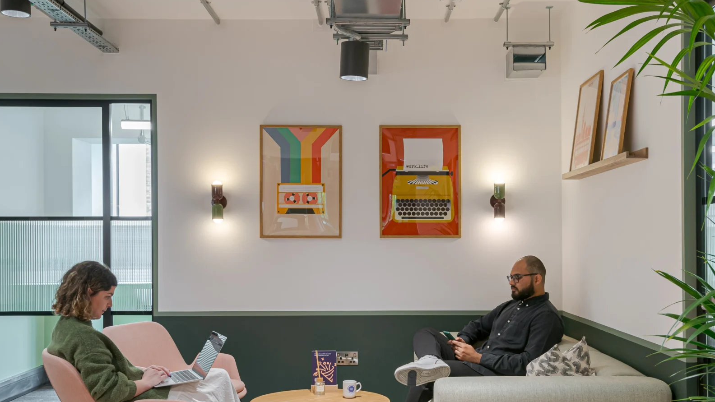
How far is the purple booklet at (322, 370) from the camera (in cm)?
487.9
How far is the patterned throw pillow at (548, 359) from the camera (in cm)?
372.7
